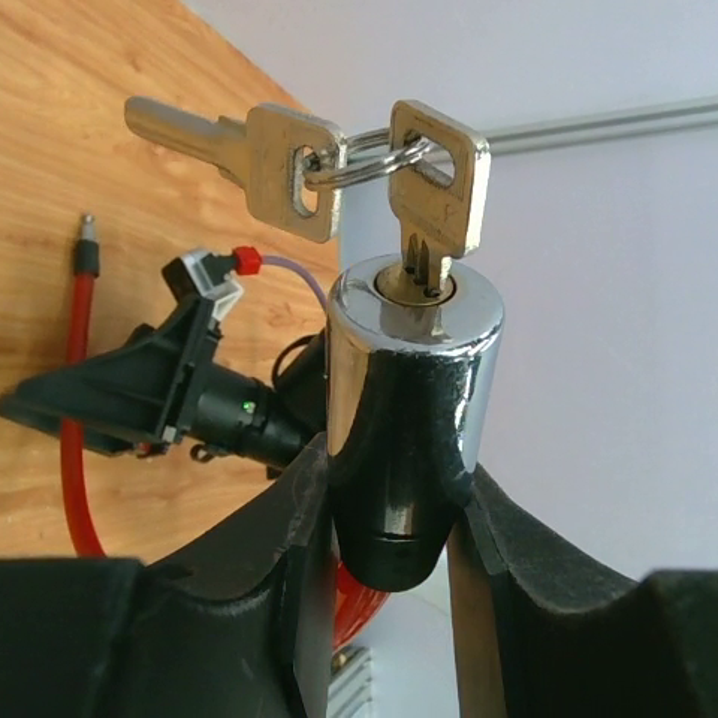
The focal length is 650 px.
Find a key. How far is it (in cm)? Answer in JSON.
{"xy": [436, 198], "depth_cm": 9.2}
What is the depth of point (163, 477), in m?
0.556
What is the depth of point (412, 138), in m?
0.095
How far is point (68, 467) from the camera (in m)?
0.400
